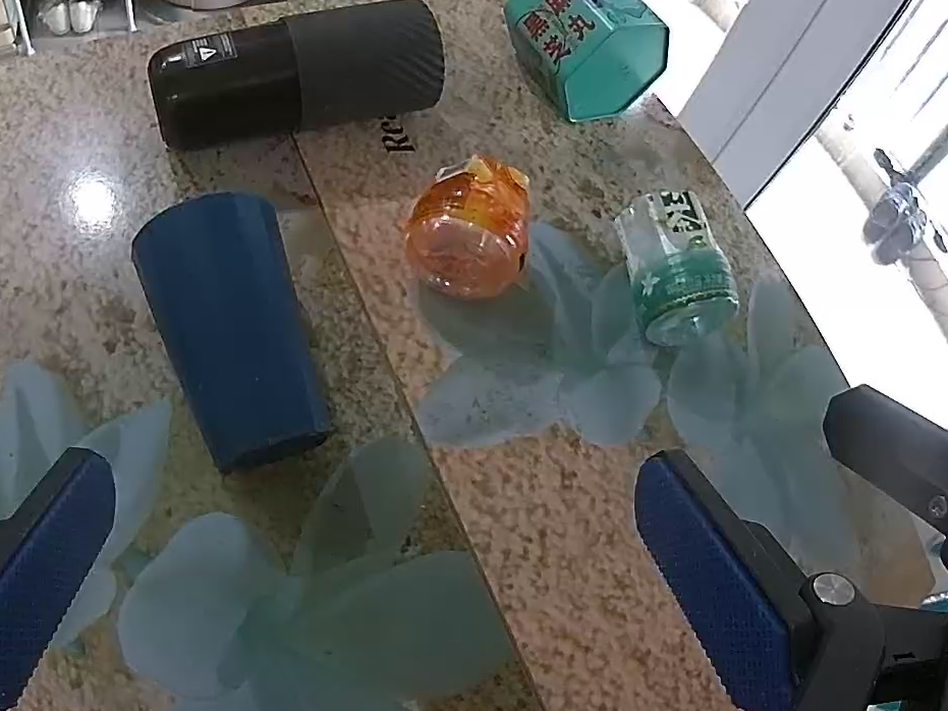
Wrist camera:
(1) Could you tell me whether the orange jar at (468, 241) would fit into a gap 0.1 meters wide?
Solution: yes
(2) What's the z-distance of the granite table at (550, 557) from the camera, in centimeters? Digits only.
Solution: 28.8
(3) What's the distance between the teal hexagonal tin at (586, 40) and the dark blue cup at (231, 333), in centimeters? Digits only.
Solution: 31.0
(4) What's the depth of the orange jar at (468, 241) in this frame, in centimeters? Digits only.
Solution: 31.5
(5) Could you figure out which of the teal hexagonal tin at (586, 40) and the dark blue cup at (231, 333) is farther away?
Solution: teal hexagonal tin
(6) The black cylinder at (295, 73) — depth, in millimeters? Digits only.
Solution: 351
